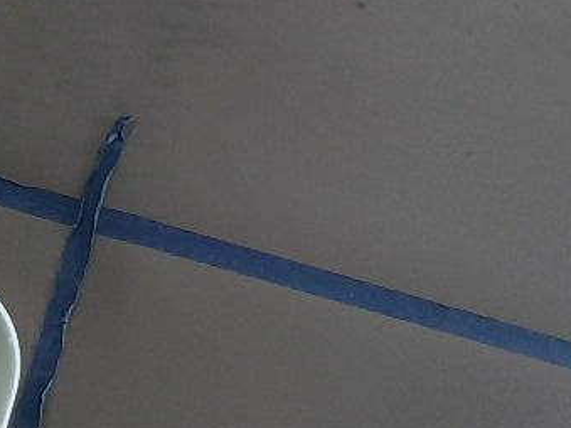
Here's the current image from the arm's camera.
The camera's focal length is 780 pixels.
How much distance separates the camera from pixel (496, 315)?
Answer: Roughly 0.307 metres.
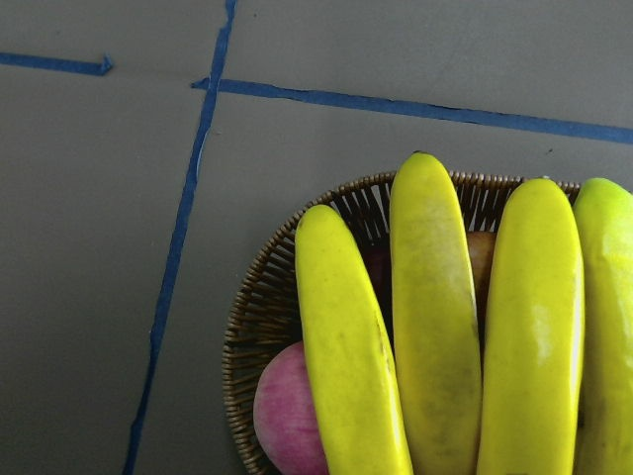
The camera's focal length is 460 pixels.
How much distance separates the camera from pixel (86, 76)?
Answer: Roughly 0.362 metres.
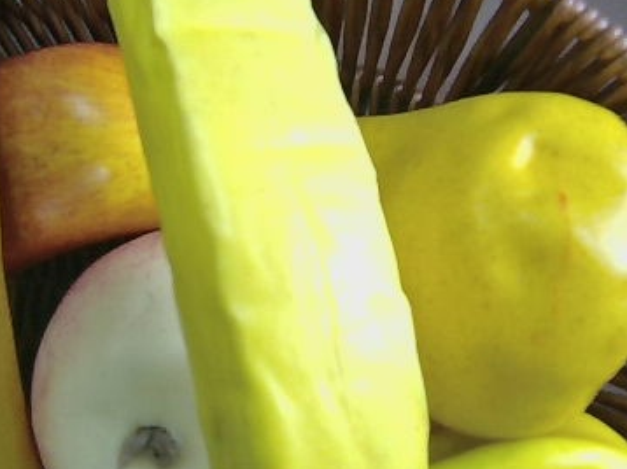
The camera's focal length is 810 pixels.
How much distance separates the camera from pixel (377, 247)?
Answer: Roughly 0.110 metres.
